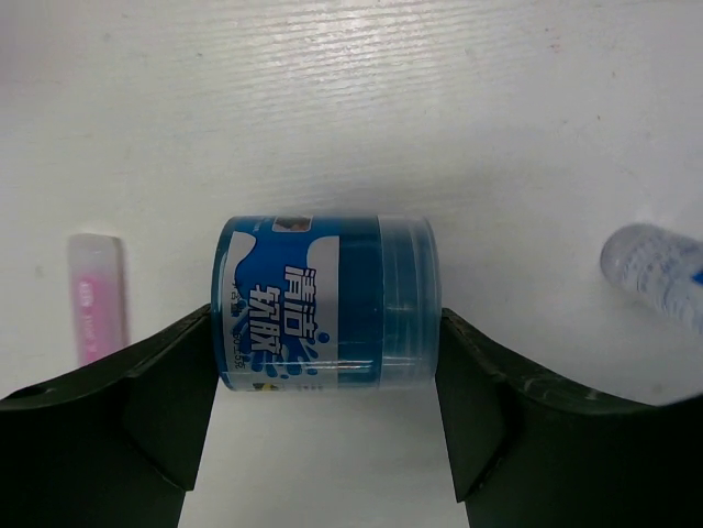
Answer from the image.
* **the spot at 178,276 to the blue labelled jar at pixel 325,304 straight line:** 13 cm.
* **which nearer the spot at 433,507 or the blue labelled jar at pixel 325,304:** The blue labelled jar at pixel 325,304.
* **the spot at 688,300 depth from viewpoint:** 15 cm.
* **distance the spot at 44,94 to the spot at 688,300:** 28 cm.
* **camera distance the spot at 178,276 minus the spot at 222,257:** 9 cm.
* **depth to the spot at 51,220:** 21 cm.
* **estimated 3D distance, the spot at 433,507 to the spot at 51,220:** 27 cm.
